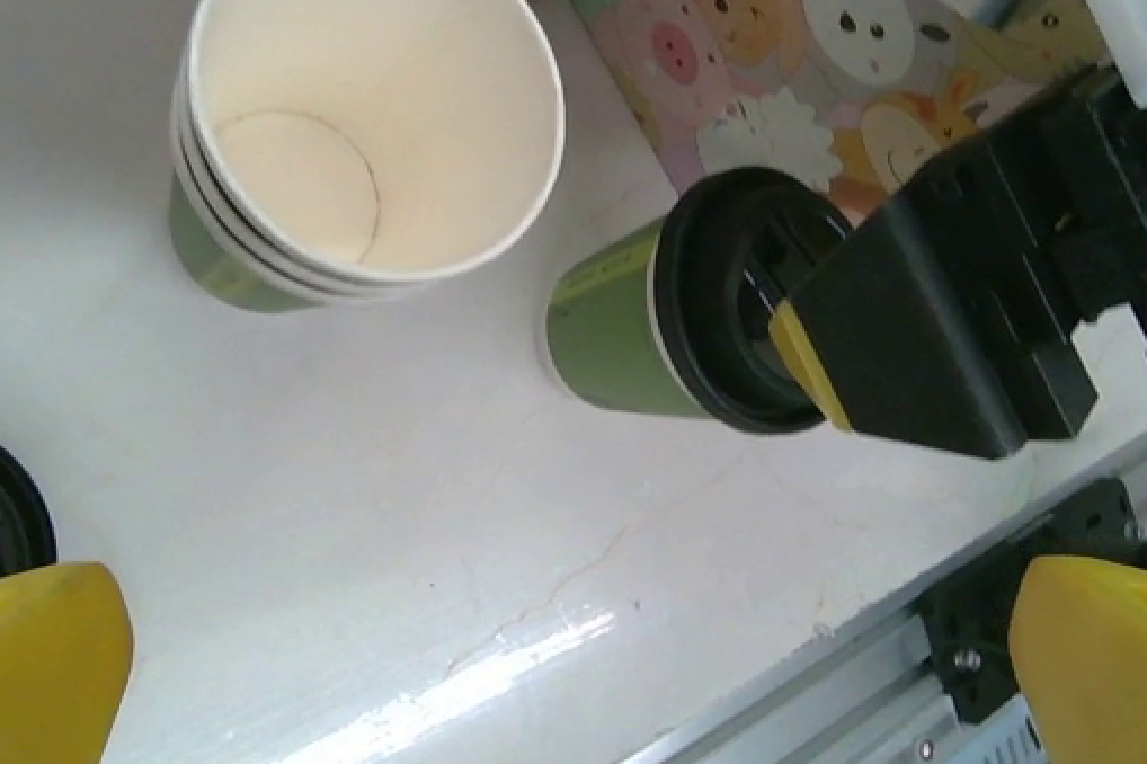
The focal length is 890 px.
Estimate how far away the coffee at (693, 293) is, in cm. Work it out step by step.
Real size ≈ 8.0 cm
Endpoints: (676, 415), (711, 176)
Size in pixels = √((711 − 676)² + (415 − 176)²) = 242 px
Depth = focal length × real size / size in pixels = 890 × 8.0 / 242 = 29.4 cm
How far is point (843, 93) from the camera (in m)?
0.31
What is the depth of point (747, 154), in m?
0.36
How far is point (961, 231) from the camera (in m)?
0.18
